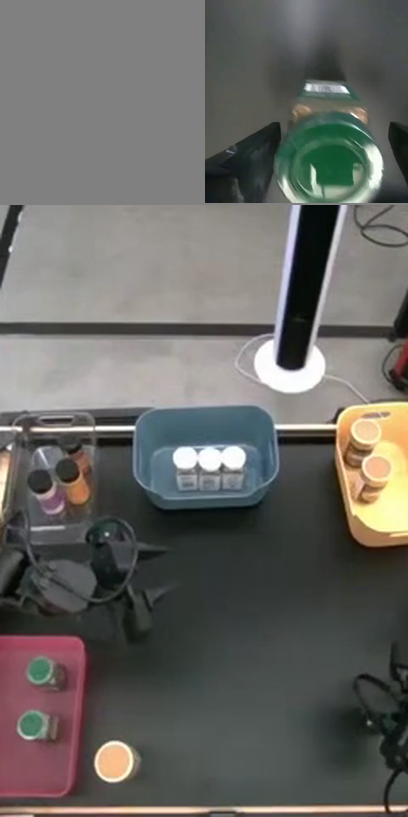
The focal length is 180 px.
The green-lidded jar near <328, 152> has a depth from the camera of 6.5 cm.
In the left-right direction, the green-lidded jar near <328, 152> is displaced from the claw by 0.8 cm left.
